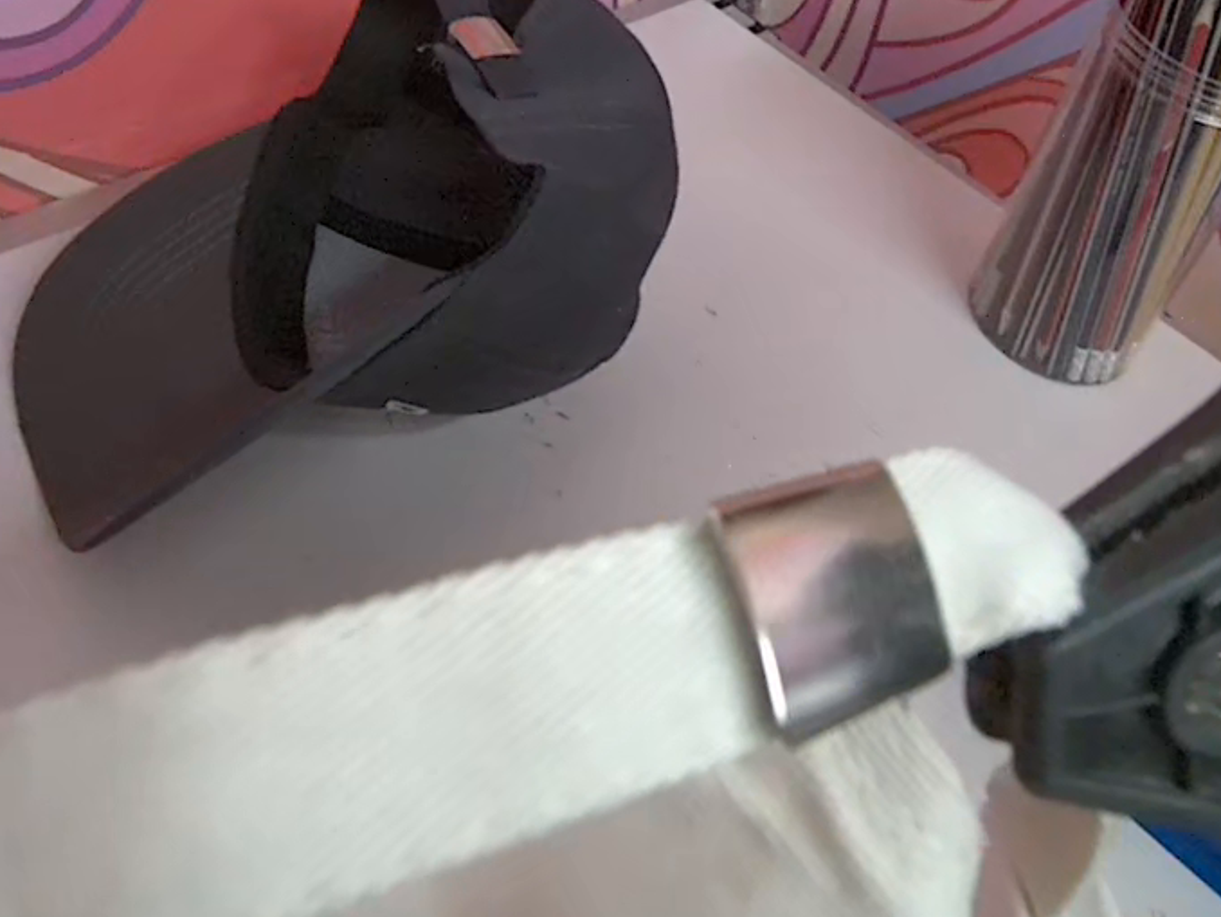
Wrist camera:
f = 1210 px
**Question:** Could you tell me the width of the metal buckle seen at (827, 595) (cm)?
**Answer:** About 1.6 centimeters, judging by the image.

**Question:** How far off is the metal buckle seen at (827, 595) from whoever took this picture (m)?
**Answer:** Around 0.097 meters.

